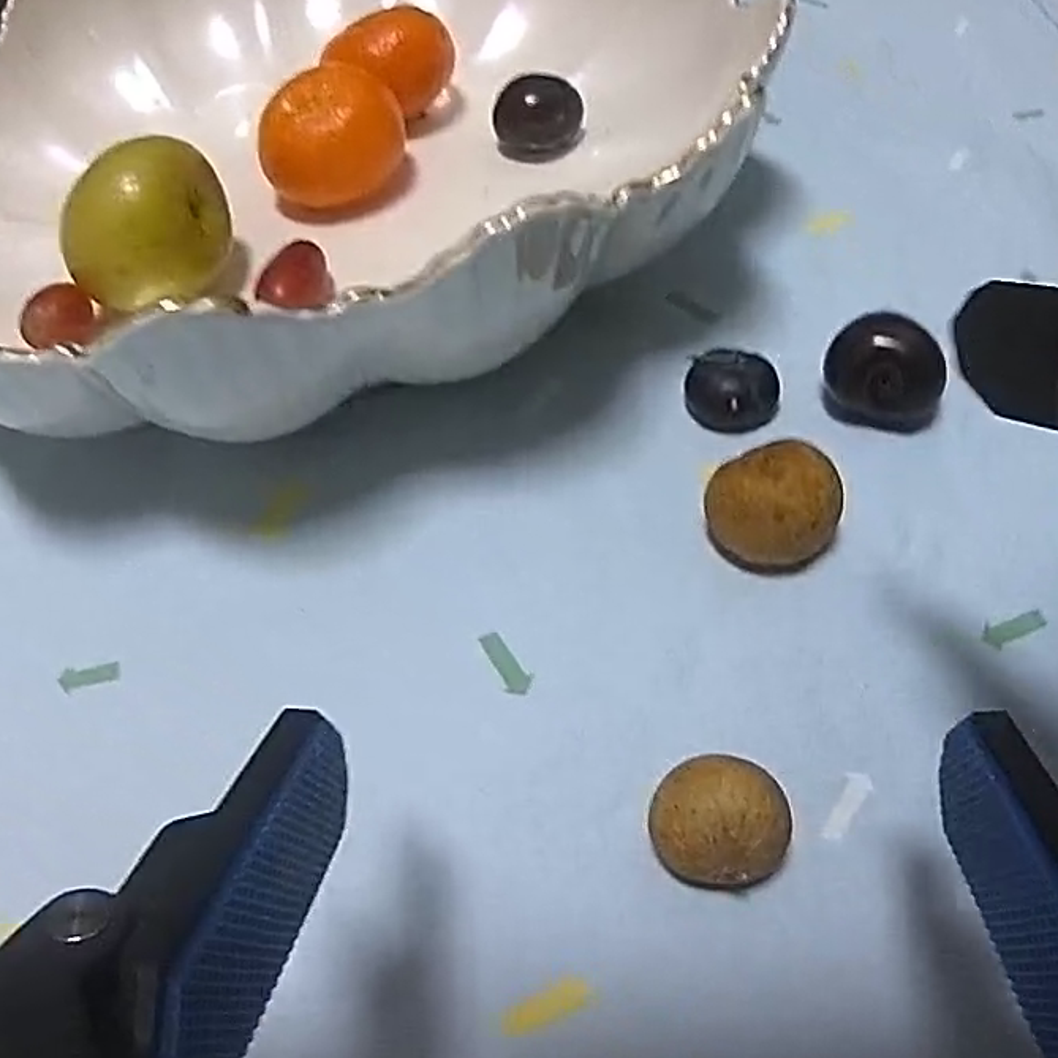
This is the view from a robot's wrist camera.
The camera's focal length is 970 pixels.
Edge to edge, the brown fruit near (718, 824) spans 23 mm.
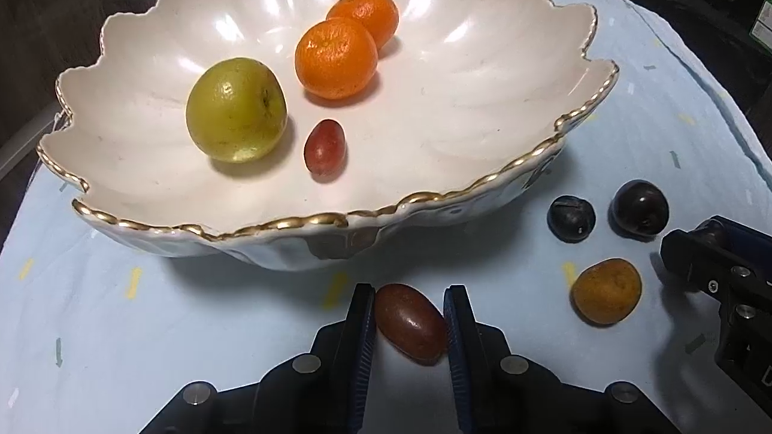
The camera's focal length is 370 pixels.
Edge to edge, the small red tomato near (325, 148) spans 18 mm.
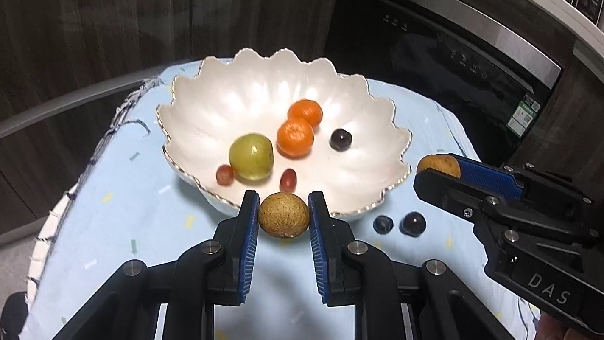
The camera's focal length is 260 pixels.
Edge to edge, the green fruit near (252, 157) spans 45 mm.
